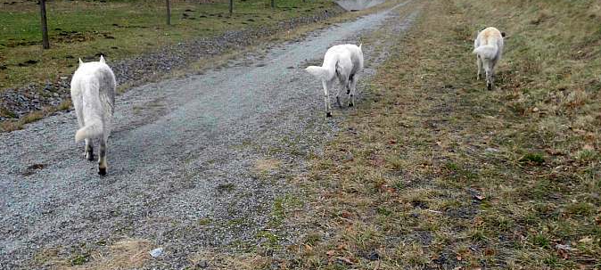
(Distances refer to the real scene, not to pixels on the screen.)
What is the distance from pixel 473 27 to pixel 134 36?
17.7m

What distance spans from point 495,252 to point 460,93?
7201mm

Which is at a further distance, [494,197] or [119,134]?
[119,134]

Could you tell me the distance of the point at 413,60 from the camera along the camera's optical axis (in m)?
15.7

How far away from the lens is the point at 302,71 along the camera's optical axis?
48.3 feet

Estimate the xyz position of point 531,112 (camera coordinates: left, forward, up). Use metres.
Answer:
(-4.94, 9.07, 0.48)

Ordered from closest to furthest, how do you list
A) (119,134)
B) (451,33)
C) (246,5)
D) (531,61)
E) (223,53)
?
(119,134) → (531,61) → (223,53) → (451,33) → (246,5)

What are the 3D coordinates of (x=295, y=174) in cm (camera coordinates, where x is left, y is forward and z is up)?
(8, 656, -62)

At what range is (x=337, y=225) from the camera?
201 inches

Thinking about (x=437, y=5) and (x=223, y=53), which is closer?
(x=223, y=53)

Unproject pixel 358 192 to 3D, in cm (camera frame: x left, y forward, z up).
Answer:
(-82, 592, -82)

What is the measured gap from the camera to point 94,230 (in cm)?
496

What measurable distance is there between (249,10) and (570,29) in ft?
92.8

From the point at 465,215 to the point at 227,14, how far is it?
30.3 metres

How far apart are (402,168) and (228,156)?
9.72 feet

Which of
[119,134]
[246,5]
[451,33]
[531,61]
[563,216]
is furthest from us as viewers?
[246,5]

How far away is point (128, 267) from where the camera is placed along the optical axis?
4293 millimetres

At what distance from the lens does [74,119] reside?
9345mm

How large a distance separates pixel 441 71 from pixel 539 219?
29.6 feet

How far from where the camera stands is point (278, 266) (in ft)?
14.4

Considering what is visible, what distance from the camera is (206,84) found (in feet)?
42.3

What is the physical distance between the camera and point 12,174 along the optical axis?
21.1 ft

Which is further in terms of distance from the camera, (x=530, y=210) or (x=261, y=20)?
(x=261, y=20)
